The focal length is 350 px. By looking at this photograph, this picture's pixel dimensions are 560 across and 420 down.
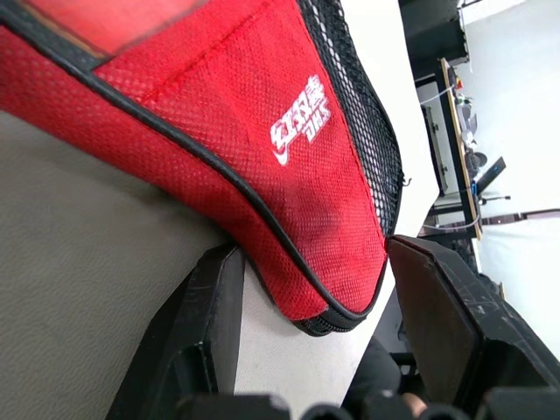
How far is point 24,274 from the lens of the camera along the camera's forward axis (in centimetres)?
6.6

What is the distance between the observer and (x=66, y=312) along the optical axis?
0.230 ft

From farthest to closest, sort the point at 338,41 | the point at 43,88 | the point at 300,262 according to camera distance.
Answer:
1. the point at 338,41
2. the point at 300,262
3. the point at 43,88

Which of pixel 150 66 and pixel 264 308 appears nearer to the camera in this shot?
pixel 150 66

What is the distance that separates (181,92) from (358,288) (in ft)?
0.32

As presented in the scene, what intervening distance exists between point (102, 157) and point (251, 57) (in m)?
0.05

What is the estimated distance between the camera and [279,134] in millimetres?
99

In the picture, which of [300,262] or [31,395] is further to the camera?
[300,262]

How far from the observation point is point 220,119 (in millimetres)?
78

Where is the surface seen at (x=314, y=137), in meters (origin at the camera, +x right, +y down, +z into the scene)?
(0.012, -0.025, 0.117)

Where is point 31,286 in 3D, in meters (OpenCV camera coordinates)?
(-0.048, 0.015, 0.066)

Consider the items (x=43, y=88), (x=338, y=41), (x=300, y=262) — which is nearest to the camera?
(x=43, y=88)

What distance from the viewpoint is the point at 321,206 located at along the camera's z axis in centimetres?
11.7

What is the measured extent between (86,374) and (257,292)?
53mm

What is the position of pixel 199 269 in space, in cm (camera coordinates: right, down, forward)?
(-2.0, 1.4, 8.6)

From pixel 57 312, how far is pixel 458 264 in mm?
86

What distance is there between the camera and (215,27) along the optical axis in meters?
0.08

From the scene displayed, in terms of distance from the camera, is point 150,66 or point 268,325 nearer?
point 150,66

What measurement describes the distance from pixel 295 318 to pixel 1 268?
7.8cm

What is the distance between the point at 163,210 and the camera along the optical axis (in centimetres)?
8.9

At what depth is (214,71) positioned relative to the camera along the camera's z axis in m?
0.08

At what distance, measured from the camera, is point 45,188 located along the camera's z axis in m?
0.07
